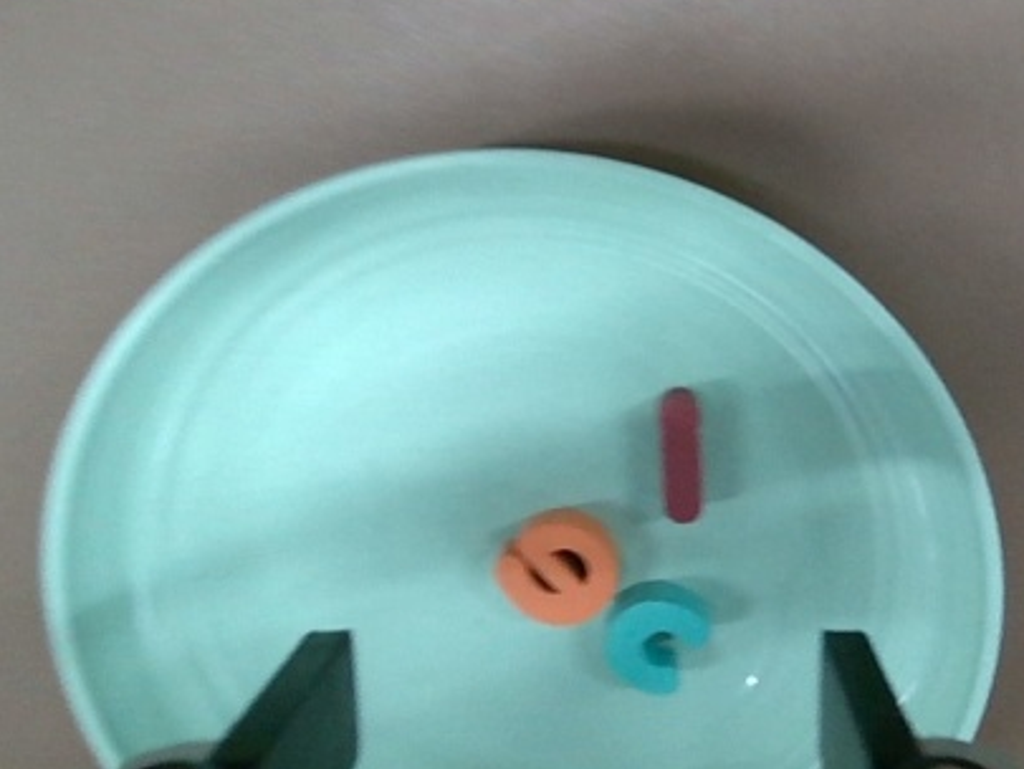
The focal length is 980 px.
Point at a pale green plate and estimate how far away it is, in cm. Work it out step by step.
Location: (426, 350)
Edge pixels: (46, 522), (994, 522)
Span in the image = 994 - 46 = 948 px
Physical span ≈ 19.0 cm
Depth = focal length * physical span / span in the image = 980 * 19.0 / 948 = 19.6 cm
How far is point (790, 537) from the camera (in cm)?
21.5
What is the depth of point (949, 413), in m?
0.186
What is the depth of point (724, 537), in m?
0.216
